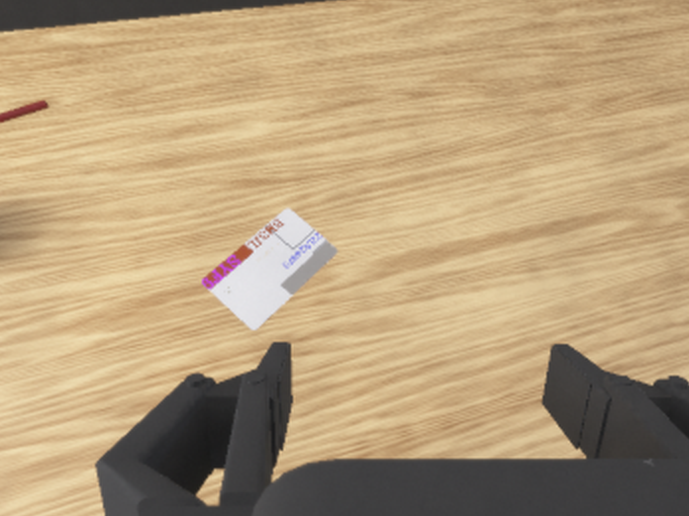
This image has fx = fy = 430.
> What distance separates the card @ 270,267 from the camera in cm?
The depth is 31.5cm.
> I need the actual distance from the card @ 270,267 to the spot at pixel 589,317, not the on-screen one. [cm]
That's roughly 24.0cm.
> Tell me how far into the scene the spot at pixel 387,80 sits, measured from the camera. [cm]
It's about 40.7cm away.
